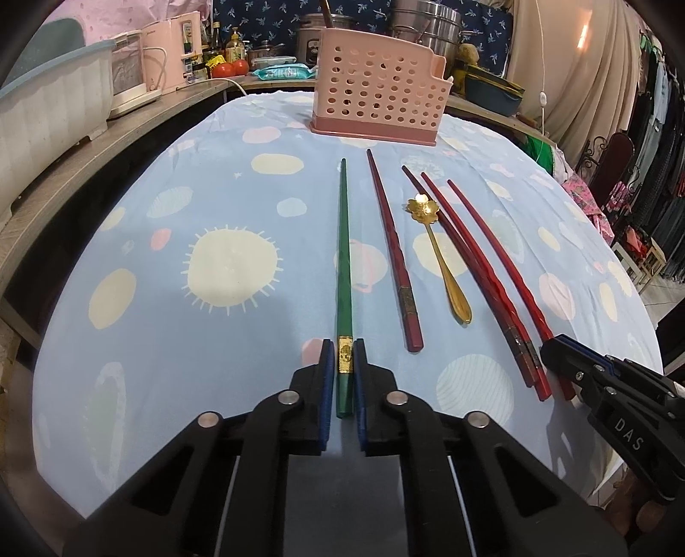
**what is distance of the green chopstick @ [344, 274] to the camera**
Depth: 15.8 centimetres.

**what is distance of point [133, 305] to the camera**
Depth: 12.4 centimetres.

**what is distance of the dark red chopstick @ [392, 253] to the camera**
Depth: 17.3 centimetres.

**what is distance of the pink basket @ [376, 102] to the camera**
Depth: 27.8 centimetres.

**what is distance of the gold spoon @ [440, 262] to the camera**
Depth: 17.5 centimetres.

